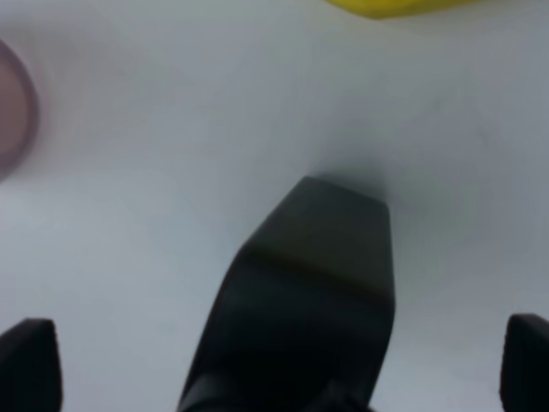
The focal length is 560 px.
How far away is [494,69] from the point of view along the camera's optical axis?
0.183 m

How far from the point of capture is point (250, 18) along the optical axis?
0.632ft

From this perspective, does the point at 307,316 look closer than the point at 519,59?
Yes

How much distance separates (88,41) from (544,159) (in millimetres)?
163

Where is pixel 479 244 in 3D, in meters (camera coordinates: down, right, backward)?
(0.013, 0.071, -0.196)

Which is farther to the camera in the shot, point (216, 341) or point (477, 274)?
point (477, 274)

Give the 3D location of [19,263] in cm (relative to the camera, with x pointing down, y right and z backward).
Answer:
(2.4, -10.5, -23.0)

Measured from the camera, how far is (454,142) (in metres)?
0.190

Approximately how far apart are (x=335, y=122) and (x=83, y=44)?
0.097m

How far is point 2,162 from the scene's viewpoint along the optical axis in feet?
0.678

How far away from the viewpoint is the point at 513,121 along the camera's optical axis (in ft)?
0.609

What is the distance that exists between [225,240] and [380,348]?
112mm

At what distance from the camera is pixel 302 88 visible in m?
0.195

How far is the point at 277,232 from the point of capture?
0.131 m

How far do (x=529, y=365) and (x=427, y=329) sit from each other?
9.7 centimetres

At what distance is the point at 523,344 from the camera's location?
0.368 ft

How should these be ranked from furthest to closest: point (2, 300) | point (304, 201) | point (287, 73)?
point (2, 300), point (287, 73), point (304, 201)
